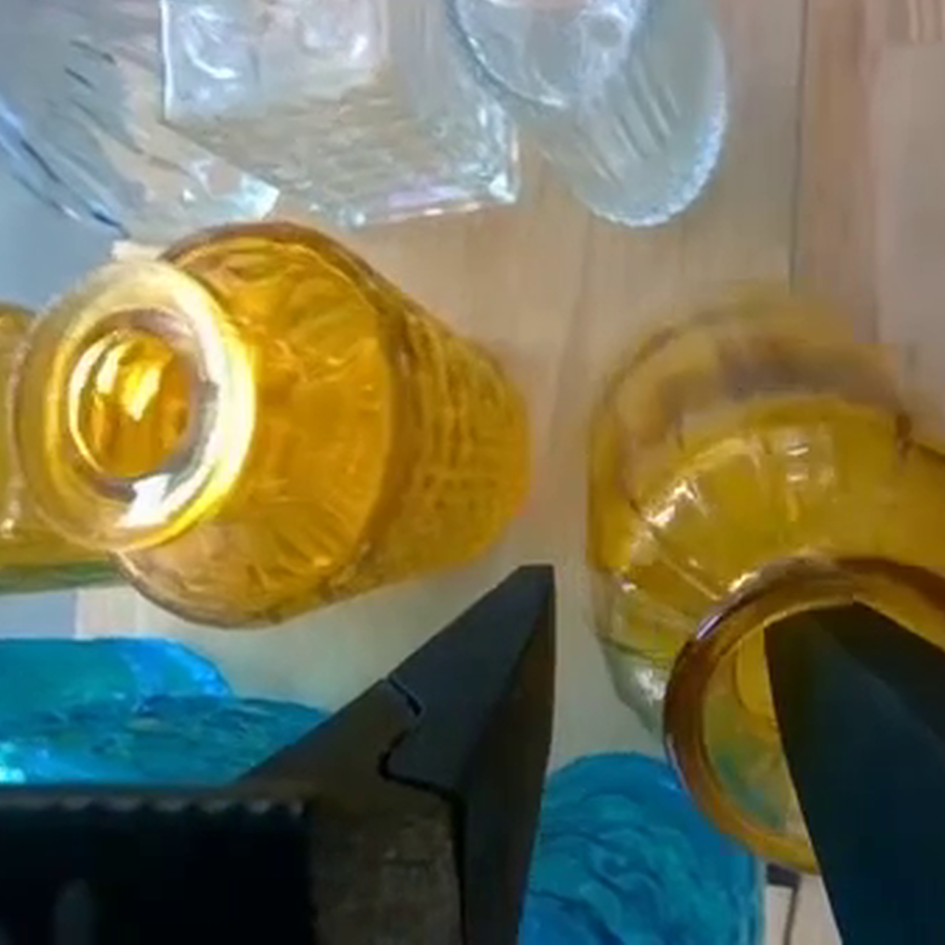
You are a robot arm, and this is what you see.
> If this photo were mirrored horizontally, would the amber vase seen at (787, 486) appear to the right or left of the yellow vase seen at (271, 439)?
left
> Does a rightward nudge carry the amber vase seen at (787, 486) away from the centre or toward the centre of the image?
away from the centre
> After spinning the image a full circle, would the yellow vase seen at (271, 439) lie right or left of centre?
left
